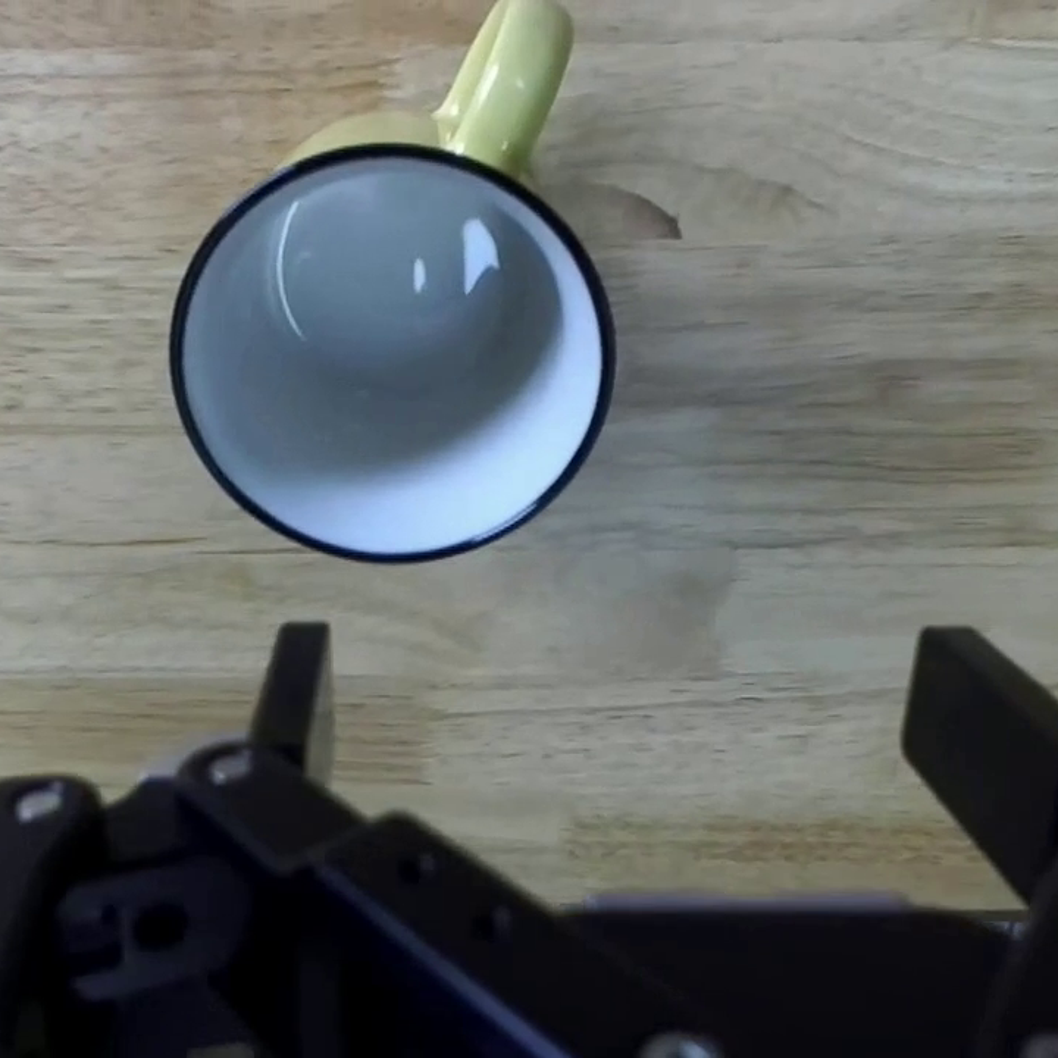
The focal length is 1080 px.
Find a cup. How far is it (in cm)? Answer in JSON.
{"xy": [390, 318], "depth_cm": 31.4}
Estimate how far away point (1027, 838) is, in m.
0.13
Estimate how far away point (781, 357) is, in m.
0.32
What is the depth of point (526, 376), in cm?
28.3
